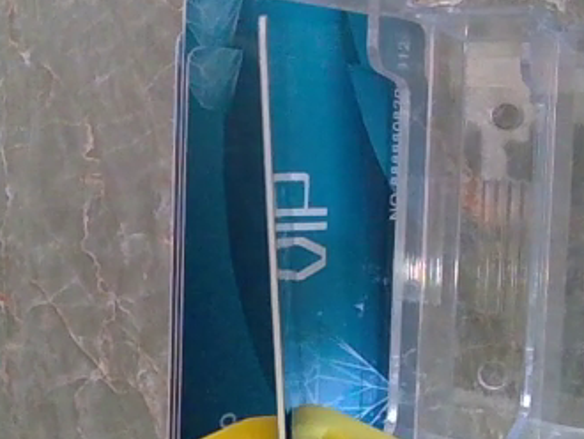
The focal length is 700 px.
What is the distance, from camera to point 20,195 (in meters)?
0.270

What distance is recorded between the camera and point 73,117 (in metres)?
0.259

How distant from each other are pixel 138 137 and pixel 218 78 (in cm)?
13.9

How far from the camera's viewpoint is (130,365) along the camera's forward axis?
257mm

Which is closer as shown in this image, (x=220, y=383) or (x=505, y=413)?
(x=220, y=383)

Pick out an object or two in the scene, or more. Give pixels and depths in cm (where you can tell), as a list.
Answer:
- thin blue credit card [268, 206]: 11.5 cm
- clear tray [583, 241]

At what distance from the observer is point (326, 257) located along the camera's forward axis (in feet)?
0.436

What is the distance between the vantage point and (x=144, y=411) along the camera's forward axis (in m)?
0.256

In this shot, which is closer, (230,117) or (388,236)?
(230,117)

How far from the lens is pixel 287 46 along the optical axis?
0.123 meters

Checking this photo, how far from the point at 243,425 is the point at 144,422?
18.3 cm

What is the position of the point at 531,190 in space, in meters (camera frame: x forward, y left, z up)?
(0.202, -0.070, 0.009)

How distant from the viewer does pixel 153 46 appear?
0.804 feet

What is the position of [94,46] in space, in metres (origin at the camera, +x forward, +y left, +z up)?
(0.254, 0.073, 0.064)

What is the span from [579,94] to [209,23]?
0.125 meters

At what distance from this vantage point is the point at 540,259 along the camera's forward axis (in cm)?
20.3

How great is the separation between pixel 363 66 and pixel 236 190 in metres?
0.036

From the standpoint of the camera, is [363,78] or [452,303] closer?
[363,78]
